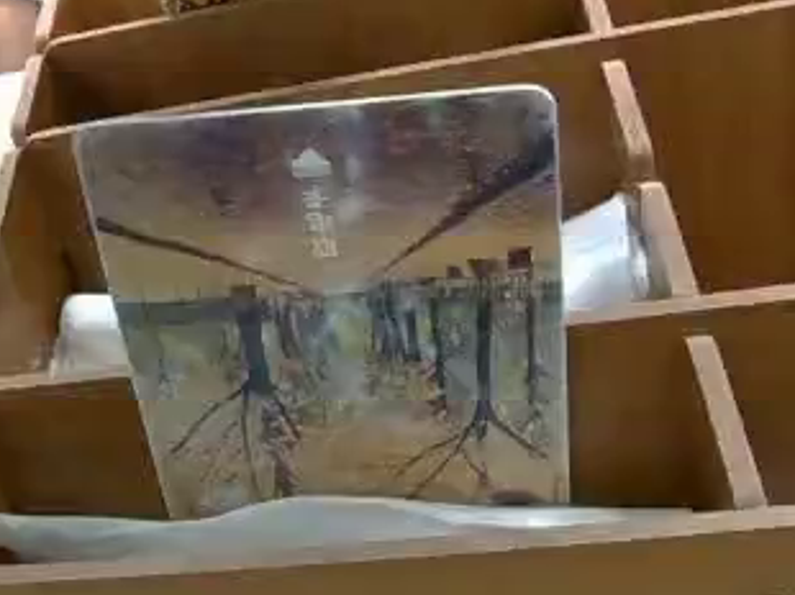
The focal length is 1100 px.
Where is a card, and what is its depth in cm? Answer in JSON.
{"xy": [324, 288], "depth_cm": 12.1}
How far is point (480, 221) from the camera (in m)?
0.115
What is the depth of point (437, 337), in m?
0.122
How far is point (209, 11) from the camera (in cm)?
18.8
